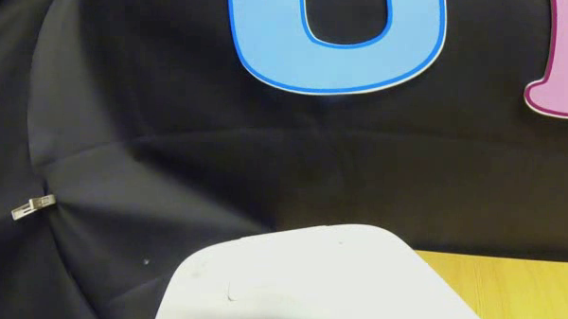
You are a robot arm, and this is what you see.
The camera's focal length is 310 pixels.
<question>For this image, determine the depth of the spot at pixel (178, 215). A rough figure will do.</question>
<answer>About 60 cm</answer>
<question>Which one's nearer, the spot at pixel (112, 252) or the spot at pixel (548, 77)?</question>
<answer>The spot at pixel (548, 77)</answer>
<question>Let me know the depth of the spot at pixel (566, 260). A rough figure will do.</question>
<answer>About 36 cm</answer>
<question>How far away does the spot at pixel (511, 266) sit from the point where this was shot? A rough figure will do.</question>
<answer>About 40 cm</answer>
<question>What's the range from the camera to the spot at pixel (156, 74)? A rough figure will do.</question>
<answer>About 47 cm</answer>
